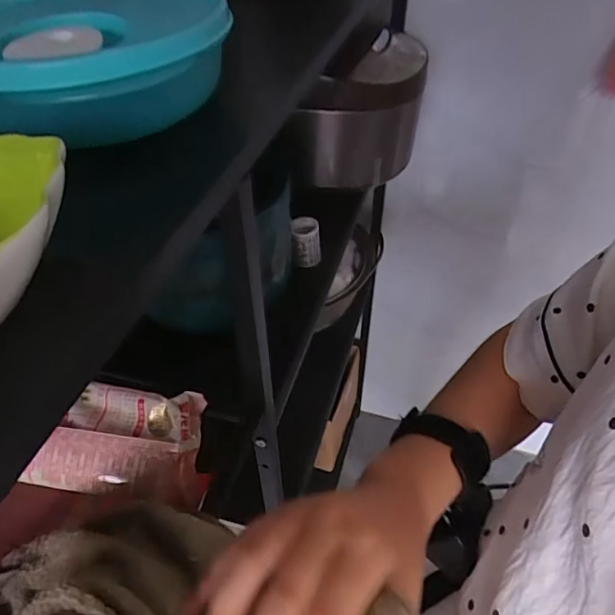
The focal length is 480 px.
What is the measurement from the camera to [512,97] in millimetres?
1231

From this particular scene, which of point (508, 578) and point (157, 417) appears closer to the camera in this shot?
point (508, 578)

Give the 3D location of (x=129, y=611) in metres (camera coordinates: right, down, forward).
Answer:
(-0.080, 0.136, 0.216)

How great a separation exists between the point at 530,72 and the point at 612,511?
1302mm

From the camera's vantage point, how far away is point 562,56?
126.5cm

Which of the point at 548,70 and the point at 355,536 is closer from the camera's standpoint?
the point at 355,536

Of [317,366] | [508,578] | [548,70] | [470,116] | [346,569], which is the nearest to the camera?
[346,569]

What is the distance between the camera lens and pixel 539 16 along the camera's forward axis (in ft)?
3.751

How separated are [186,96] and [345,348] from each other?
84.4 centimetres

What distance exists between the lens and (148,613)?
215mm

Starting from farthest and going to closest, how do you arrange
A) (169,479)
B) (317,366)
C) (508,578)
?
(317,366)
(169,479)
(508,578)

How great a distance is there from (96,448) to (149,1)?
12.95 inches

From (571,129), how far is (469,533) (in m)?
1.472

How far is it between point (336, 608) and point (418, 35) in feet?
2.793

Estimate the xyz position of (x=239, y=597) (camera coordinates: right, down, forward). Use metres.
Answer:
(-0.029, 0.123, 0.203)

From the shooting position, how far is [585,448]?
22.1 cm

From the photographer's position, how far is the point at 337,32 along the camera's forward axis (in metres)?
0.365

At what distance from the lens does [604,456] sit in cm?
20.9

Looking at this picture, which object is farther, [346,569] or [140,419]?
[140,419]

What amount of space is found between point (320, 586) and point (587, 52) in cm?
157.1

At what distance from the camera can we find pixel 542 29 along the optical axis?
3.840 ft

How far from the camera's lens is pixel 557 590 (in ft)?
0.736

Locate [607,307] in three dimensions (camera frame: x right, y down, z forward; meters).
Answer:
(0.180, 0.000, 0.288)
